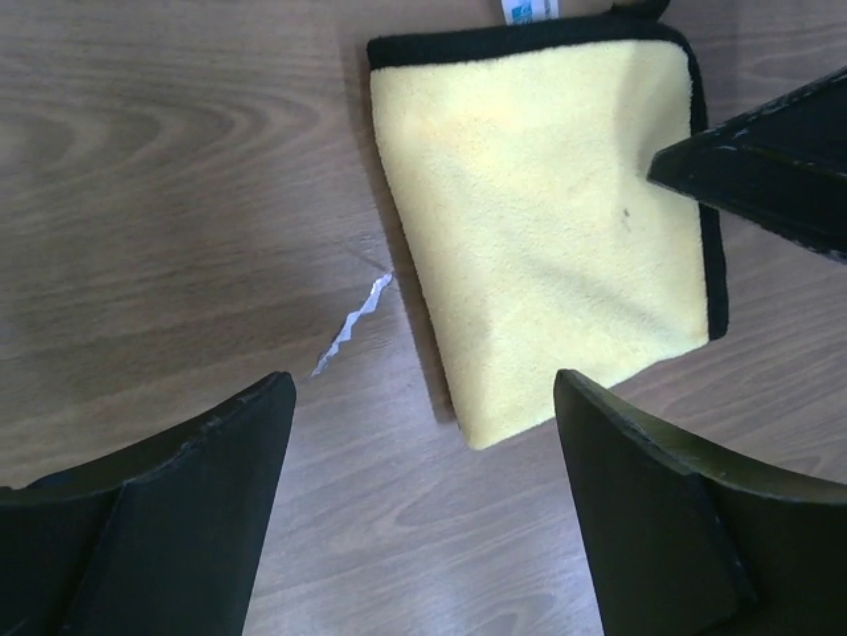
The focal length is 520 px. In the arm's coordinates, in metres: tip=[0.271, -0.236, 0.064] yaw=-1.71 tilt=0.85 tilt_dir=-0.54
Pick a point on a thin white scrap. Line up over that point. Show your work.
Thin white scrap: pixel (350, 325)
Spot straight below the gripper: (363, 349)
Offset right in the image ~ -0.005 m
Offset up in the image ~ 0.010 m
Image right, in the arm's axes = (cos(yaw), sin(yaw)) = (cos(-1.71), sin(-1.71)) = (-0.139, -0.990)
Image up, in the arm's axes = (-sin(yaw), cos(yaw)) = (0.990, -0.139)
Move = offset right * image right + offset up * image up = -0.005 * (-0.139, -0.990) + 0.010 * (0.990, -0.139) = (0.011, 0.004) m
New position = tip + move = (0.271, -0.236) + (0.011, 0.004) = (0.282, -0.232) m
Length of the move = sqrt(0.011**2 + 0.004**2) = 0.012 m
Lined up to begin with (within 0.02 m)? 0.012 < 0.02, so yes
